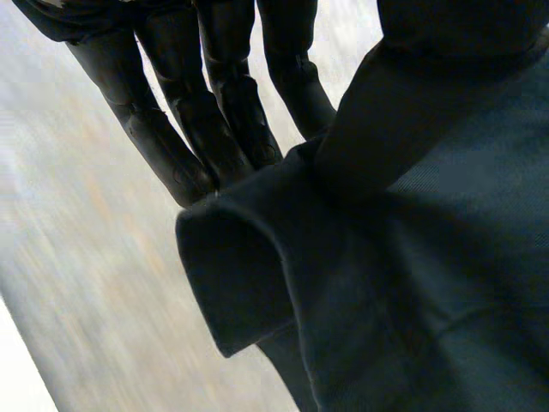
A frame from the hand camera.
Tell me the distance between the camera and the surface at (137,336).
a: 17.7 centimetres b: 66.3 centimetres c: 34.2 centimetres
b: 66.3 centimetres
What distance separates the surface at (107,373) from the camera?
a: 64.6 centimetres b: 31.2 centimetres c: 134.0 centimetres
a: 64.6 centimetres
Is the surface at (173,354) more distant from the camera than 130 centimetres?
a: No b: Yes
a: No
